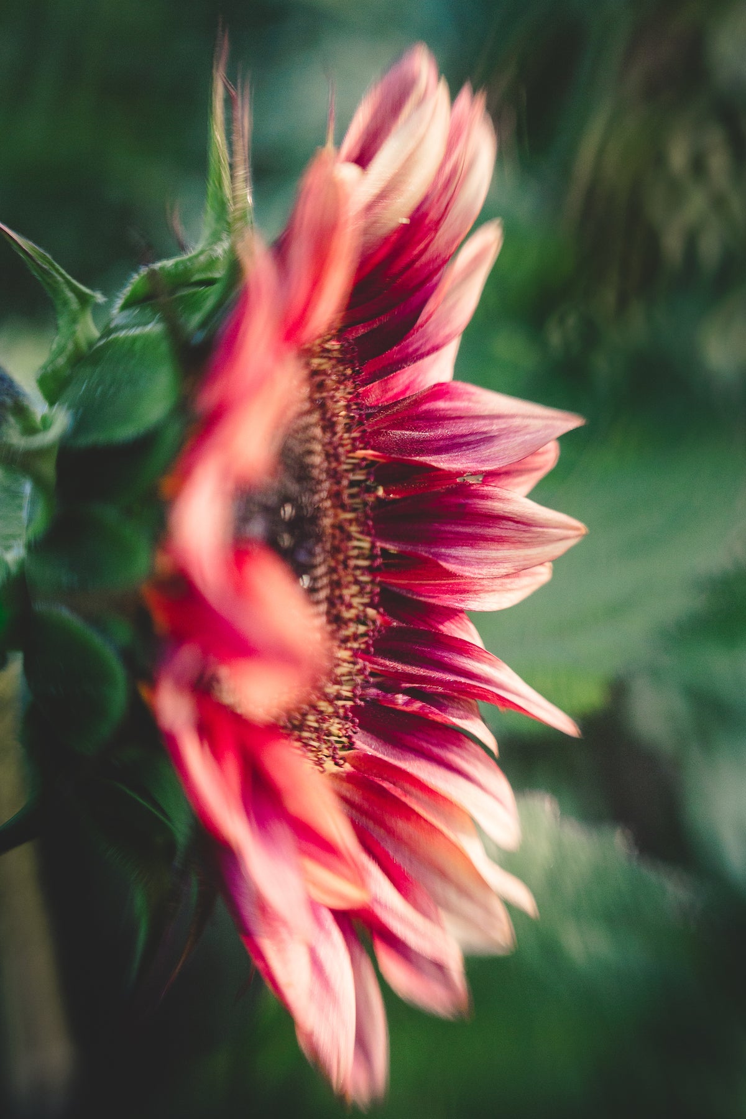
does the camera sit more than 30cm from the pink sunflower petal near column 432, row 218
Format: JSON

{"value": false}

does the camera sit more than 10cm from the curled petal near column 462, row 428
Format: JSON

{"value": true}

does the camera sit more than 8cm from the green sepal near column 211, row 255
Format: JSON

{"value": true}

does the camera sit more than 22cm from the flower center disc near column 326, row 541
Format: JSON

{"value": false}

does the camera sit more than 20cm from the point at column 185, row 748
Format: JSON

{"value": false}

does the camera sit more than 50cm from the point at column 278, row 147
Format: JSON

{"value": false}

